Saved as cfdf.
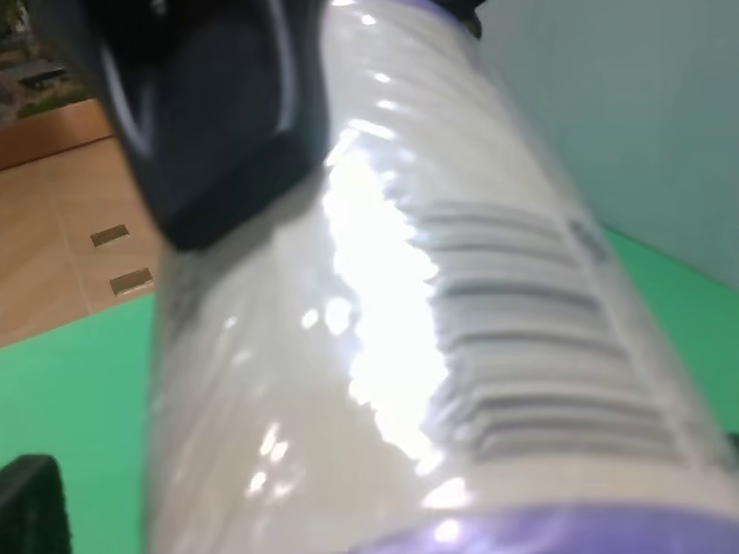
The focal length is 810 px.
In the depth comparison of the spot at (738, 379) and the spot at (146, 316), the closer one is the spot at (738, 379).
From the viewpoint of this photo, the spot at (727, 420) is 50.6 centimeters away.
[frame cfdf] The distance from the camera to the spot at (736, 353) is 55.7 centimeters.
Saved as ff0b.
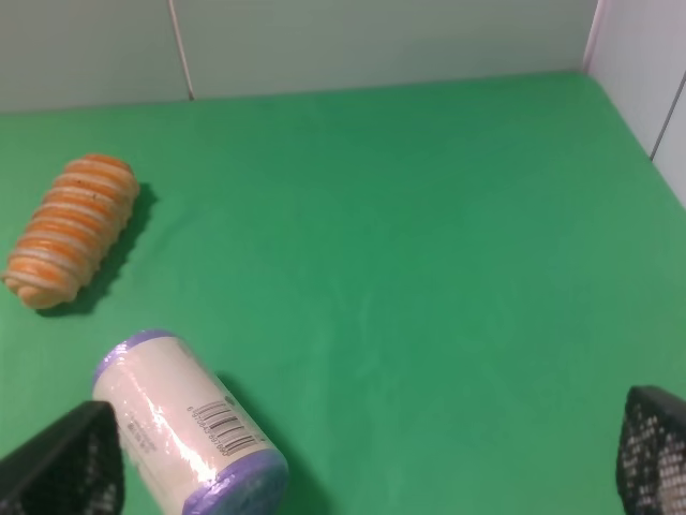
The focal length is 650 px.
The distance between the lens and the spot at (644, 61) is 58.2 centimeters.
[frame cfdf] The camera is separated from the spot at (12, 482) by 10.7 centimeters.
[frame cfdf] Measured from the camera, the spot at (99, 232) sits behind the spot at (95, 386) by 109.0 centimeters.
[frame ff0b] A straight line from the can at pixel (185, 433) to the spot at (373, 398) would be 12.7 centimeters long.
